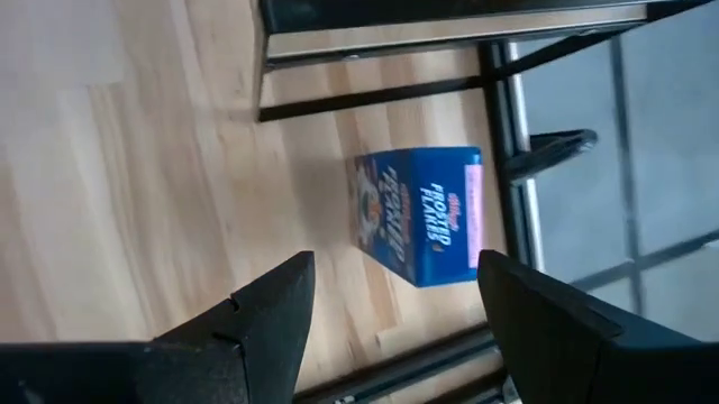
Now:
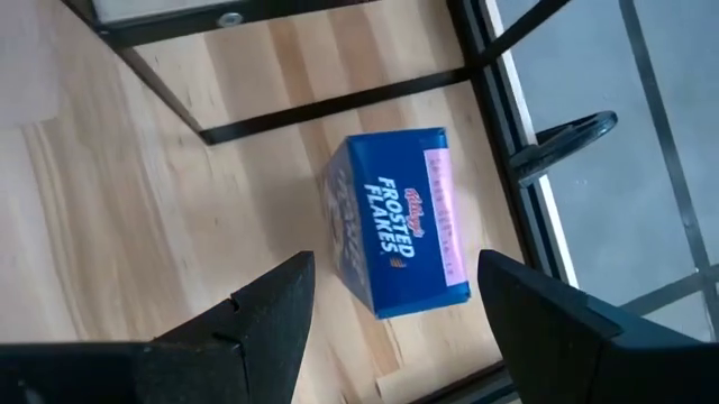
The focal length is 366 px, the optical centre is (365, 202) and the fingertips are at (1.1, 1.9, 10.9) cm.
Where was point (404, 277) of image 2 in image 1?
[441, 259]
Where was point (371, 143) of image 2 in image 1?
[427, 155]
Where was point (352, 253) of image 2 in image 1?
[391, 234]
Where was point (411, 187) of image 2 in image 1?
[453, 193]
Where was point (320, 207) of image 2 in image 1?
[347, 186]
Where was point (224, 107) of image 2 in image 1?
[272, 90]
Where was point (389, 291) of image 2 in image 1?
[429, 269]
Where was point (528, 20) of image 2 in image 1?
[541, 55]
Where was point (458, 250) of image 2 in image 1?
[479, 242]
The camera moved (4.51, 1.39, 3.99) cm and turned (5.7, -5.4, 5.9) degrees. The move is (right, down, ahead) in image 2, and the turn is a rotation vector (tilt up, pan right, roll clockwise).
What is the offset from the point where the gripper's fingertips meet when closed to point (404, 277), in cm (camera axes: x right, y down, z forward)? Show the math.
Match in image 1: (441, 259)
Lens distortion: small
Without the rotation = (441, 259) rotated by (-5.7, 5.4, -5.9) degrees = (487, 289)
Shift in x = 487 - 404 = 83 px
Pixels from centre = 487 - 365 = 122 px
Depth = (focal length × move right - pixels from centre × move ahead) / shift = (366 × 4.51 - 122 × 3.99) / 83 = (1650.66 - 486.78) / 83 = 1163.88 / 83 = 14.0 cm
Right of the camera = (x - centre x) × depth / focal length = (404 - 365) × 14.0 / 366 = 1.5 cm
Down from the camera = (y - centre y) × depth / focal length = (277 - 202) × 14.0 / 366 = 2.9 cm
Offset = (right, down, depth) - fingertips = (1.5, 2.9, 14.0) - (1.1, 1.9, 10.9) = (0.4, 1.0, 3.1) cm
Between the fingers? no
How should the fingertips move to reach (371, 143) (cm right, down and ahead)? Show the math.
Match in image 1: (427, 155)
Lens distortion: small
Without the rotation = (427, 155) rotated by (-5.7, 5.4, -5.9) degrees = (459, 183)
Shift in x = 459 - 371 = 88 px
Pixels from centre = 459 - 365 = 94 px
Depth = (focal length × move right - pixels from centre × move ahead) / shift = (366 × 4.51 - 94 × 3.99) / 88 = (1650.66 - 375.06) / 88 = 1275.6 / 88 = 14.5 cm
Right of the camera = (x - centre x) × depth / focal length = (371 - 365) × 14.5 / 366 = 0.2 cm
Down from the camera = (y - centre y) × depth / focal length = (143 - 202) × 14.5 / 366 = -2.3 cm
Offset = (right, down, depth) - fingertips = (0.2, -2.3, 14.5) - (1.1, 1.9, 10.9) = (-0.9, -4.2, 3.6) cm
Between the fingers? no
